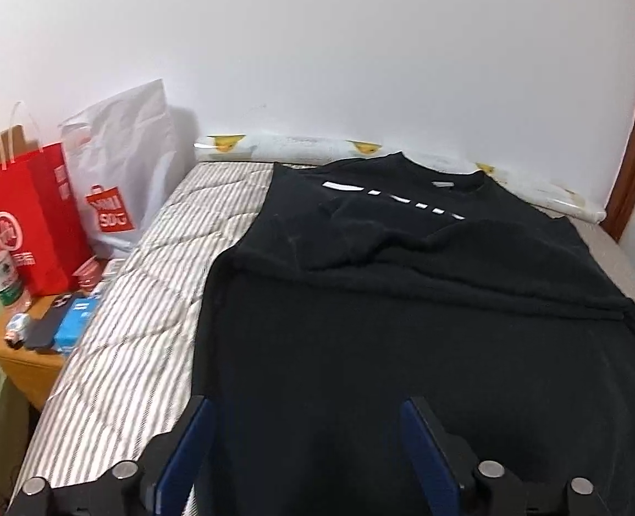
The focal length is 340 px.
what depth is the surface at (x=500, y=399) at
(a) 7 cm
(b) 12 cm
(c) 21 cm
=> (c)
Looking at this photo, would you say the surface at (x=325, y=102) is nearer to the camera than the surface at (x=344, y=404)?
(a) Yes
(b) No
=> (b)
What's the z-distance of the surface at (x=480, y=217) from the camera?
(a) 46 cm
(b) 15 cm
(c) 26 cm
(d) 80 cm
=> (a)
